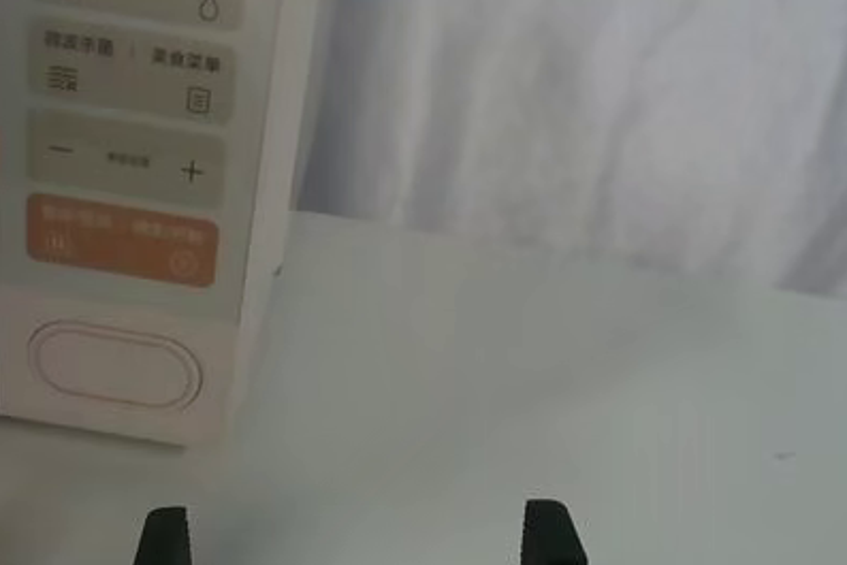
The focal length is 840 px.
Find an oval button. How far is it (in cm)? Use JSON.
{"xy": [84, 361], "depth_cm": 27.3}
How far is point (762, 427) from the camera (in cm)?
38.0
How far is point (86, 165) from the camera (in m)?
0.24
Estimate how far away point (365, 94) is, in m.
0.58
